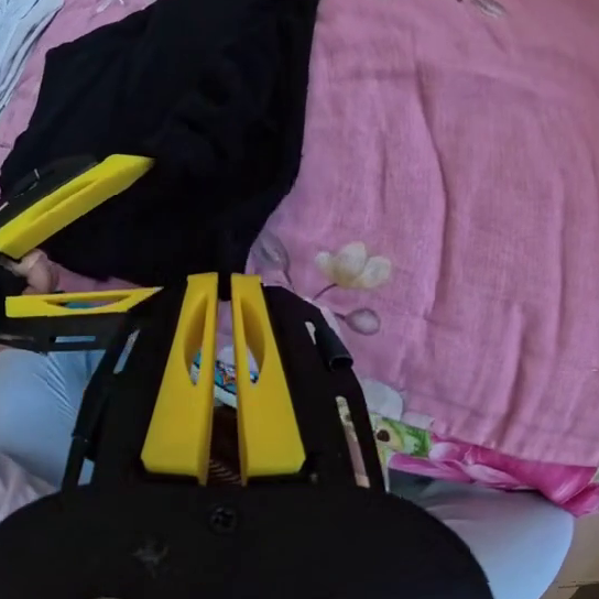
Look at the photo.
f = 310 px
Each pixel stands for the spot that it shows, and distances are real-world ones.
1. Distance of pixel (x=50, y=311) relative to pixel (x=316, y=196)? No need to be exact.
Roughly 6 inches in a straight line.
2. Between pixel (x=248, y=312) and pixel (x=469, y=368), how far is it? No need to be exact.
4 inches
3. Q: distance between pixel (x=76, y=515) and pixel (x=17, y=454)? No need to be exact.
About 13 inches, straight-line.
4. Find the depth of pixel (x=469, y=368). No need to be exact.
The camera is 6 inches from pixel (x=469, y=368).
5. Which is at less depth: pixel (x=316, y=196) or pixel (x=17, y=454)?
Pixel (x=316, y=196) sits closer.
6. Tell me the distance between the camera and pixel (x=50, y=311). No need to be exact.
About 4 inches.
